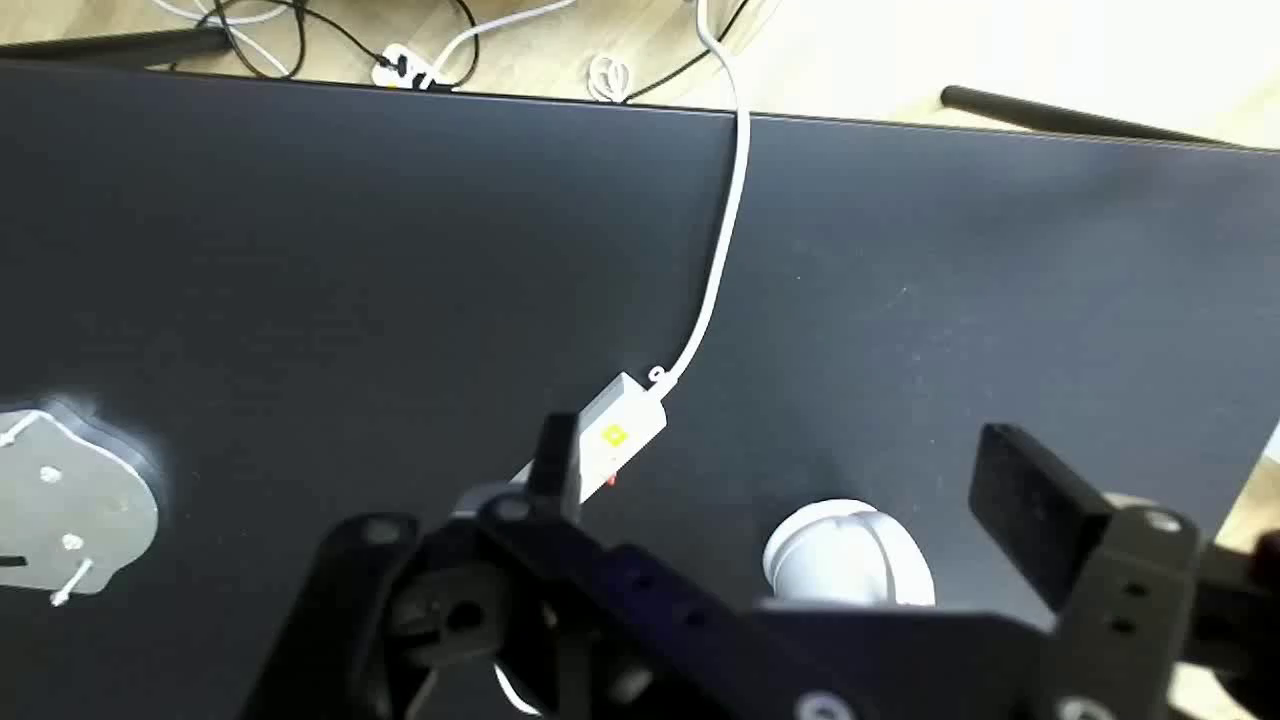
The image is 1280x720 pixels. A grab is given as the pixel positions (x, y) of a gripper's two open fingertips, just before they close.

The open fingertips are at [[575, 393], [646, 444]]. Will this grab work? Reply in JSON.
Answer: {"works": true}

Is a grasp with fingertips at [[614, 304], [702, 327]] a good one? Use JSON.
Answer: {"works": false, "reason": "slips"}

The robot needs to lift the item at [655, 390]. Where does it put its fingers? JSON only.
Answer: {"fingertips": [[588, 384], [674, 403]]}

